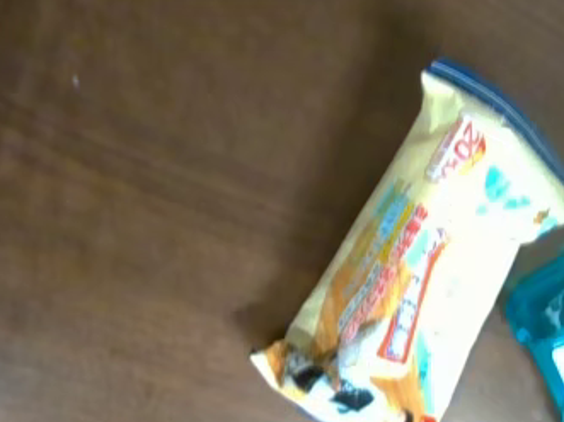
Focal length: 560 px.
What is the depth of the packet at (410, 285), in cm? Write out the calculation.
True size ≈ 20.1 cm
Endpoints: (320, 421), (523, 117)
Size in pixels = √((523 − 320)² + (421 − 117)²) = 366 px
Distance = focal length × true size ÷ size in pixels = 560 × 20.1 ÷ 366 = 30.8 cm
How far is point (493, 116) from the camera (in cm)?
28.4
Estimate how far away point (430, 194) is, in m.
0.29
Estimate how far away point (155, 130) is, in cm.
30.7
